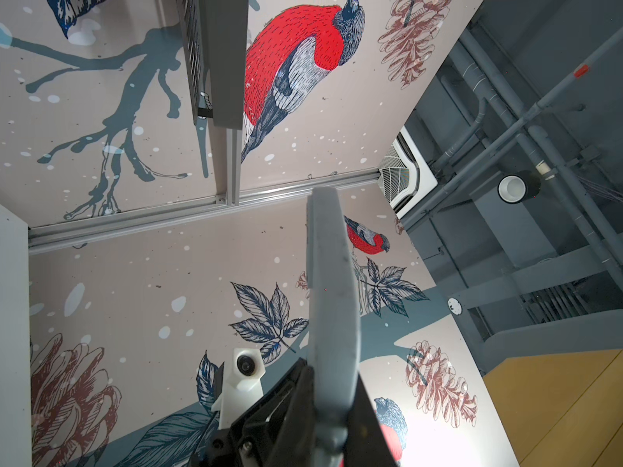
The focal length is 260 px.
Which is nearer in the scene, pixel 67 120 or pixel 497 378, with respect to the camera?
pixel 67 120

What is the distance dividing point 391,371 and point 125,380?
0.603 metres

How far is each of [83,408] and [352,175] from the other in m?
0.870

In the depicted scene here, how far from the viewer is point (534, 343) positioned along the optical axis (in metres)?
1.600

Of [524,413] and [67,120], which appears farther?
[524,413]

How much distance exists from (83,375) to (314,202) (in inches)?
27.44

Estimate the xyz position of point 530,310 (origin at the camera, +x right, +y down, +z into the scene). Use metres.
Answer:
(1.630, 0.534, 1.852)

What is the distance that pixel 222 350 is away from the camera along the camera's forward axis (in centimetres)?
62.1

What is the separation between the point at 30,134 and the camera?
447 millimetres

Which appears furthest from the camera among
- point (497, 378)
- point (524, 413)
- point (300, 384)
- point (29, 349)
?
point (497, 378)

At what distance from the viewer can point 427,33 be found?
0.553 m

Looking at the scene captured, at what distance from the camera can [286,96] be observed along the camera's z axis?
0.559 metres

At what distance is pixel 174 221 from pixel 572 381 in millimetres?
1778

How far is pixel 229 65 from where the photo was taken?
0.914 feet

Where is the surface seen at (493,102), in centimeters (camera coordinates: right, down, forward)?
(121.1, -81.8, 165.1)

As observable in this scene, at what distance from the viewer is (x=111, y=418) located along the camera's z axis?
538 millimetres

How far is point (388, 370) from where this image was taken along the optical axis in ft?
2.239
